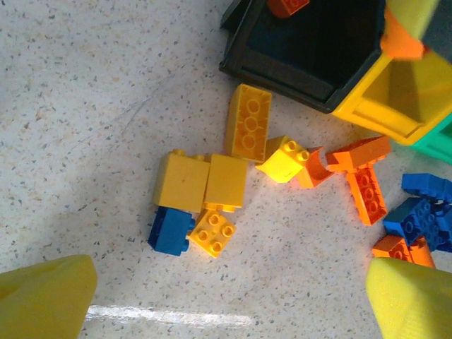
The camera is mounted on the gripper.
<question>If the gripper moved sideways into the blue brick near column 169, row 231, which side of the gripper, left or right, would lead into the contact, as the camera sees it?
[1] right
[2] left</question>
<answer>[2] left</answer>
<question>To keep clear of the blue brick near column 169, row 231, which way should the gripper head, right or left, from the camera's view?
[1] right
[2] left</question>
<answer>[1] right</answer>
